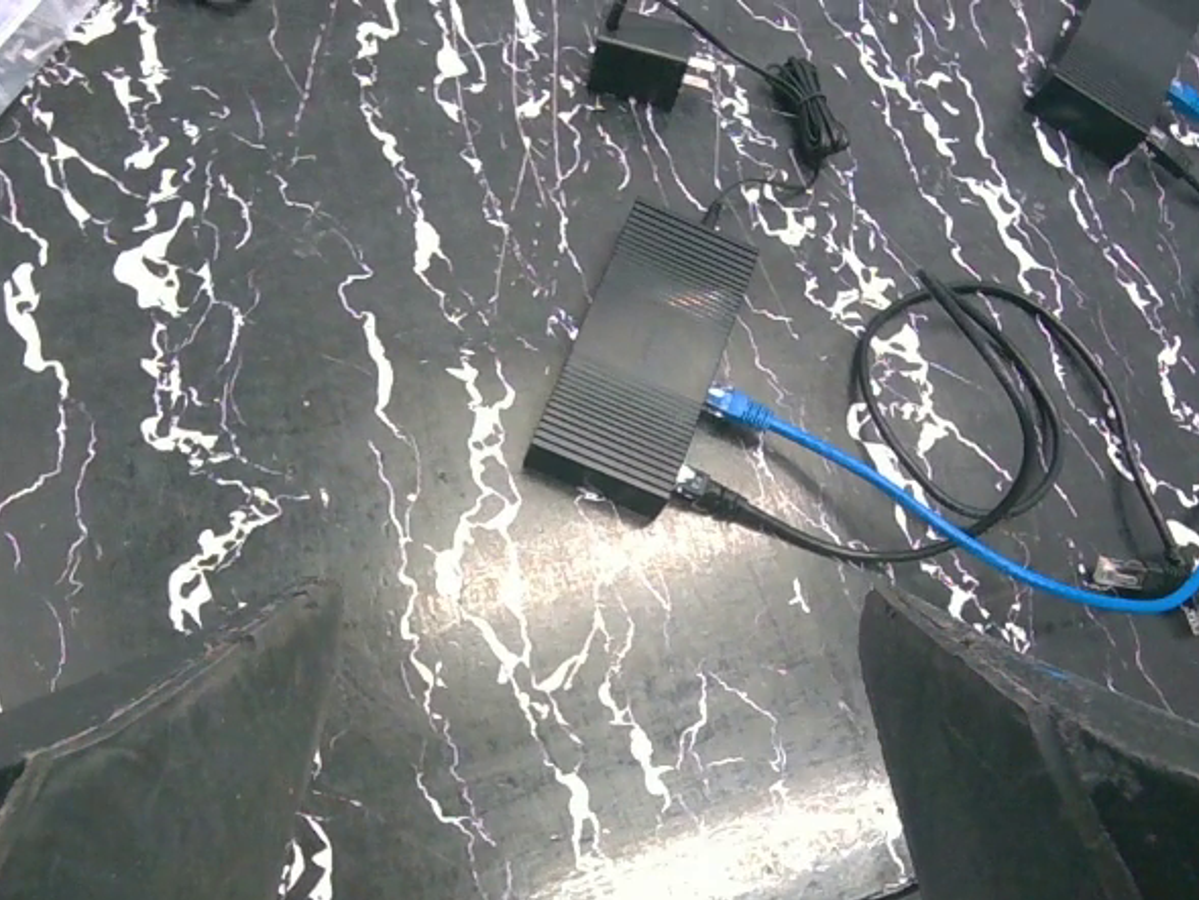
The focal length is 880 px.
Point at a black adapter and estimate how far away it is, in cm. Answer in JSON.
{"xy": [617, 426], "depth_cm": 38.8}
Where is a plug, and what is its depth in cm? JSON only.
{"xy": [648, 66], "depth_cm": 45.0}
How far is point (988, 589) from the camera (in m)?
0.428
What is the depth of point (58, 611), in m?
0.350
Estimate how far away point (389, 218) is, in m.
0.426
